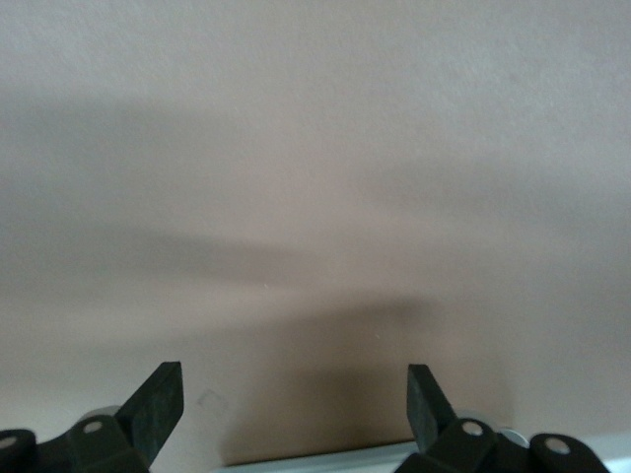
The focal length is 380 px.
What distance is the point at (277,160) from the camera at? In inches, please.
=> approximately 10.1 inches
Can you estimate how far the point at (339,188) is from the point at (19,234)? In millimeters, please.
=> approximately 233 millimeters
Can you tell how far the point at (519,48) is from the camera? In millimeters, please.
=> approximately 232 millimeters
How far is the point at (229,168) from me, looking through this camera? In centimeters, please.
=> approximately 25.7 centimeters
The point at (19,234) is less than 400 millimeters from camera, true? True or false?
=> true
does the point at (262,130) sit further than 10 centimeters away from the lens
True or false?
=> true
